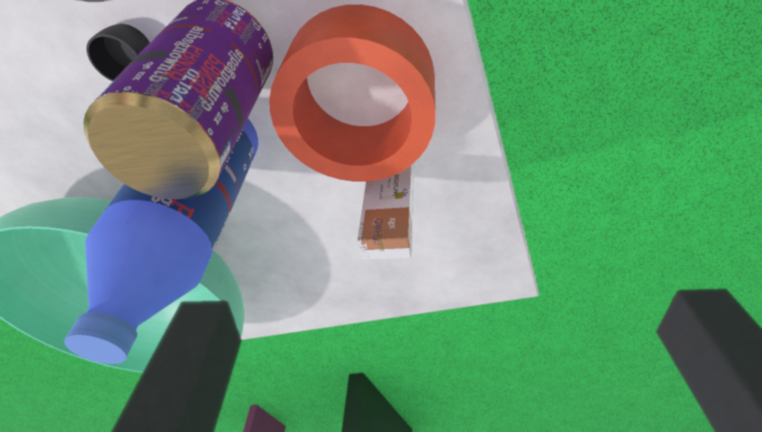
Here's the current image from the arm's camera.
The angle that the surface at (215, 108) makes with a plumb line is 0°.
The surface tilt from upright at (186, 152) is 90°.
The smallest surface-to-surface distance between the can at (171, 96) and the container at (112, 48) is 1.8 cm.
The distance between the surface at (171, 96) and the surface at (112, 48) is 14.7 cm.
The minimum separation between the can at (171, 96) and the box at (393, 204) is 9.8 cm.
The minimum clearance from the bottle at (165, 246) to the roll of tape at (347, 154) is 4.2 cm.
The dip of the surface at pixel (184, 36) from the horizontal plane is 90°.
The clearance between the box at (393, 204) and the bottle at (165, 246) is 9.1 cm.
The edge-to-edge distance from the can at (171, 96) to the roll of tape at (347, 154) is 0.8 cm.
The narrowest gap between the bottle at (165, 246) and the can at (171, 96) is 1.2 cm.
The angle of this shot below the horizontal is 44°.
